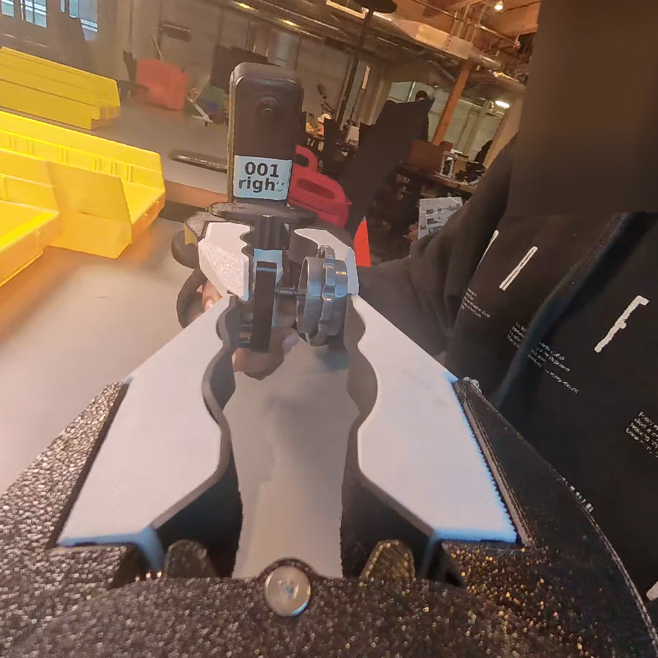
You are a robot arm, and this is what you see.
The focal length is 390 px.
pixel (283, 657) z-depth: 4.5 cm
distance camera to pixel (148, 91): 294.8 cm
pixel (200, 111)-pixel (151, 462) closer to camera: Pixel (151, 462)
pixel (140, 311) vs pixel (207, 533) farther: Pixel (140, 311)
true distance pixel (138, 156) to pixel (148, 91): 302.1 cm
